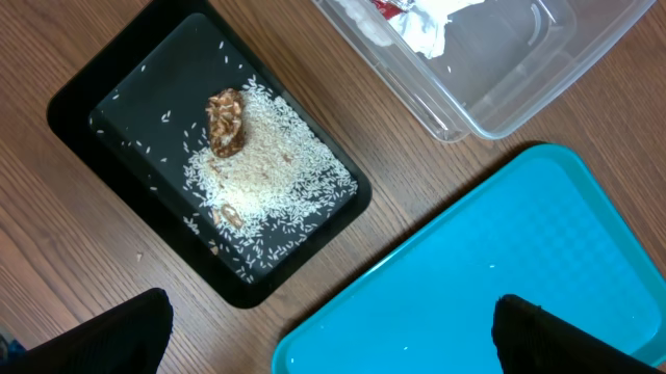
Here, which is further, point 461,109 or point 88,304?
point 88,304

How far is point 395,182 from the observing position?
14.39 inches

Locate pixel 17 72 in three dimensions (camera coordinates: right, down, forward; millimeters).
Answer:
(-314, -115, 331)

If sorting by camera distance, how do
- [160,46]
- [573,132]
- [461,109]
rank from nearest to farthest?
[461,109], [160,46], [573,132]

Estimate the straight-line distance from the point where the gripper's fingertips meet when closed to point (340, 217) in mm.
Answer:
267

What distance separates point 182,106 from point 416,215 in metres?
0.272

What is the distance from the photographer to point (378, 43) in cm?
33.6

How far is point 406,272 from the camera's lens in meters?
0.375

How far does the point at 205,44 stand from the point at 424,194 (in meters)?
0.275

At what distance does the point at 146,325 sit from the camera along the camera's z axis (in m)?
0.082

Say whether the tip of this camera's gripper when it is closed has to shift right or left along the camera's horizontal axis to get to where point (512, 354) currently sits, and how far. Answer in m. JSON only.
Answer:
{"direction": "right", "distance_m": 0.047}

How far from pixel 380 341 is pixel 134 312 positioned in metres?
0.351

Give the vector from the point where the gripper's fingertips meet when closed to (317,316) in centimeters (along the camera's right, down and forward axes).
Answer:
(-1.8, 10.6, 27.4)

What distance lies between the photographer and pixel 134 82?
341 millimetres

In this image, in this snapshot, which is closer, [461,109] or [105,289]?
[461,109]

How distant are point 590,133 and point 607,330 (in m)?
0.237

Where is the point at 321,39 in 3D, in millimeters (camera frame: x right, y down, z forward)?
(-14, -152, 343)

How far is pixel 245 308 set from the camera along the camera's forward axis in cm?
36.4

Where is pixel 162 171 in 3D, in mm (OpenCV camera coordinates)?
(-181, -18, 353)

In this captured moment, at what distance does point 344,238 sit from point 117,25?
0.314 m

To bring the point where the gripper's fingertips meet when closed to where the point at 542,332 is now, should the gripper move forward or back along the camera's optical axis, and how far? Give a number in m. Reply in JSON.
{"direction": "back", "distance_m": 0.021}

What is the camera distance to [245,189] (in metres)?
0.356

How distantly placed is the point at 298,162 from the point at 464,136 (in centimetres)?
18.0

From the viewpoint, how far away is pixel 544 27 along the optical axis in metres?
0.352

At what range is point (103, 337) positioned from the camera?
6.8 cm

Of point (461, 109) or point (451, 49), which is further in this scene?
point (451, 49)

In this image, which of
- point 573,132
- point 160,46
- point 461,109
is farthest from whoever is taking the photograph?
point 573,132
